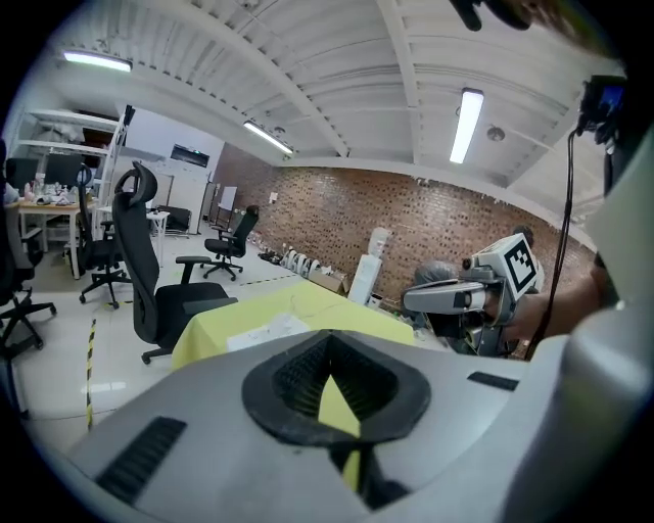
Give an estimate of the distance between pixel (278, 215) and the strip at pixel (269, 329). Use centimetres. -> 380.7 centimetres
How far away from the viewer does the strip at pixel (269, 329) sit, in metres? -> 0.361 metres
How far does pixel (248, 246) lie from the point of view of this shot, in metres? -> 3.796 metres
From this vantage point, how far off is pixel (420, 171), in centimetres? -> 222.9 centimetres
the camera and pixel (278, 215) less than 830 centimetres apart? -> Yes
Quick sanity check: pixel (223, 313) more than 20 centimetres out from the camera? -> Yes
